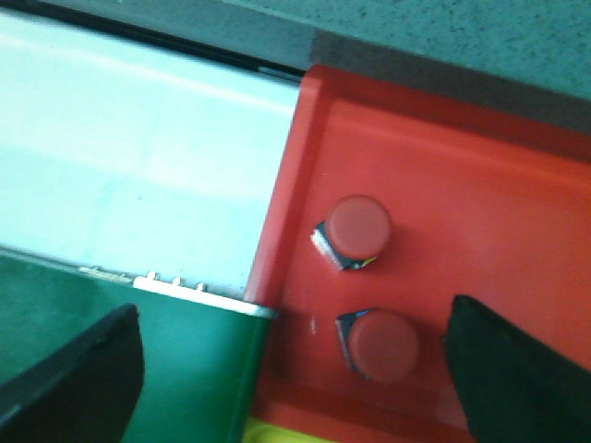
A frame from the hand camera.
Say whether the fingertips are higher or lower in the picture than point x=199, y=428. higher
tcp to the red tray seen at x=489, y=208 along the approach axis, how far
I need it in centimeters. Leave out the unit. 21.8
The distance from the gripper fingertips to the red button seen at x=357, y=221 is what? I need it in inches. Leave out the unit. 5.6
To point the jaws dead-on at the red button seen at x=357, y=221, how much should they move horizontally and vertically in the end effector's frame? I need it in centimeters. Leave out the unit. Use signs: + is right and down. +3.2, +2.3
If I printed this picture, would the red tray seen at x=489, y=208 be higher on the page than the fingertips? yes
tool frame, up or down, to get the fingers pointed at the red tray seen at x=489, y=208 down
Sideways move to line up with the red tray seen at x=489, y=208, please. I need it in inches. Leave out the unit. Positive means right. +5.5
